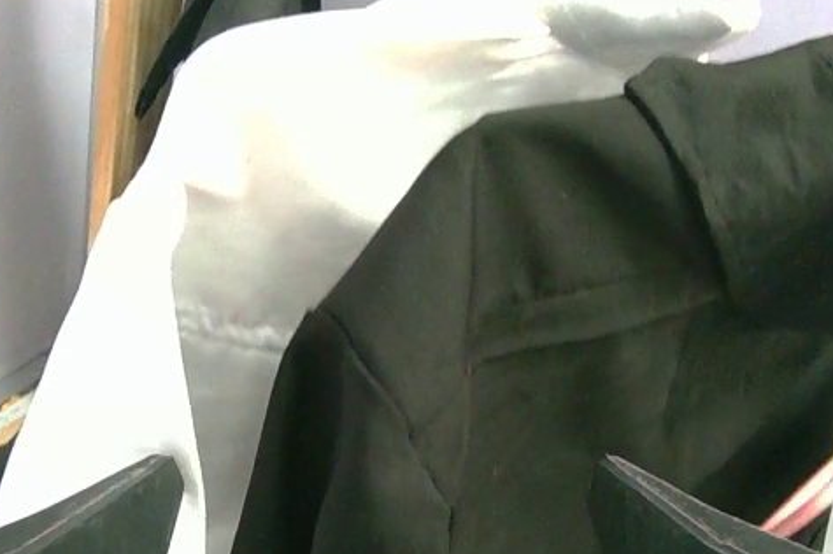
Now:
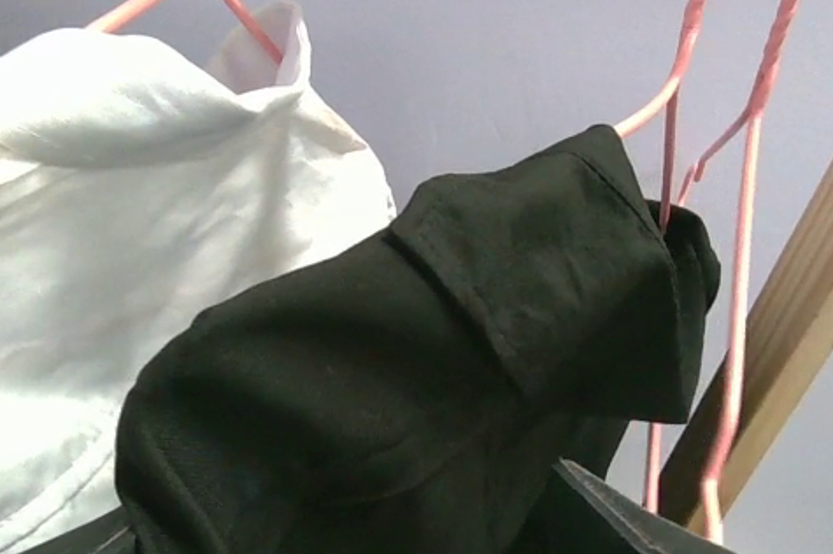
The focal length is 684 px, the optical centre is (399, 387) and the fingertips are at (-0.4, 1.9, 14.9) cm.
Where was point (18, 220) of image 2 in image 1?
[512, 76]
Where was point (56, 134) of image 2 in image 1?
[578, 7]
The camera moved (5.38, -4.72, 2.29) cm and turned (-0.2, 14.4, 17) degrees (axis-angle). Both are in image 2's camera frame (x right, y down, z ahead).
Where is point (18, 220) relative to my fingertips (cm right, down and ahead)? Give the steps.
Same point in image 1: (512, 76)
Lens distortion: small
With the camera's turn undone = (512, 76) rotated by (0.2, -14.4, -17) degrees = (244, 77)
Disparity in x = 244 - 18 = 226 px
Pixels from centre = 244 - 399 = -155 px
Depth = (focal length * move right - pixels from centre * move ahead) / disparity = (684 * 5.38 - (-155) * 2.29) / 226 = (3679.92 - (-354.95)) / 226 = 4034.87 / 226 = 17.9 cm
Right of the camera = (x - centre x) * depth / focal length = (18 - 399) * 17.9 / 684 = -10.0 cm
Down from the camera = (y - centre y) * depth / focal length = (220 - 387) * 17.9 / 684 = -4.4 cm
Offset = (right, down, depth) - fingertips = (-10.0, -4.4, 17.9) - (-0.4, 1.9, 14.9) = (-9.6, -6.3, 3.0) cm
Is that point where the fingertips would close? no
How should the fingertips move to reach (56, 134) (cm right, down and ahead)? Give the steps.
Same point in image 1: (578, 7)
Lens distortion: small
With the camera's turn undone = (578, 7) rotated by (0.2, -14.4, -17) degrees = (288, -1)
Disparity in x = 288 - 56 = 232 px
Pixels from centre = 288 - 399 = -111 px
Depth = (focal length * move right - pixels from centre * move ahead) / disparity = (684 * 5.38 - (-111) * 2.29) / 232 = (3679.92 - (-254.19)) / 232 = 3934.11 / 232 = 17.0 cm
Right of the camera = (x - centre x) * depth / focal length = (56 - 399) * 17.0 / 684 = -8.5 cm
Down from the camera = (y - centre y) * depth / focal length = (134 - 387) * 17.0 / 684 = -6.3 cm
Offset = (right, down, depth) - fingertips = (-8.5, -6.3, 17.0) - (-0.4, 1.9, 14.9) = (-8.1, -8.2, 2.1) cm
Is that point where the fingertips would close? no
